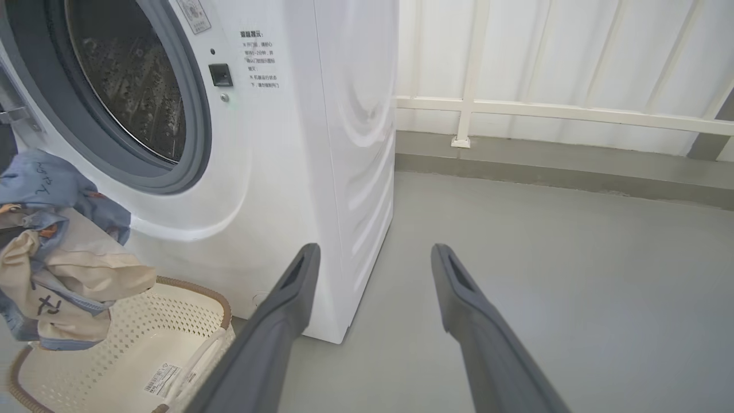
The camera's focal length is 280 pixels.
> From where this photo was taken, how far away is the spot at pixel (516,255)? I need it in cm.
~66.7 cm
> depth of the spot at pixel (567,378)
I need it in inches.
~16.9 in
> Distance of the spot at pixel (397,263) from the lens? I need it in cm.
~66.0 cm
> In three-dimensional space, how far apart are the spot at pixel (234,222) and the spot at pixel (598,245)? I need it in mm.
~818 mm
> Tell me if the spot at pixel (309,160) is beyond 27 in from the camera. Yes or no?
No
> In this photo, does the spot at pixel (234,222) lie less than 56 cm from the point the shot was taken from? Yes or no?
Yes
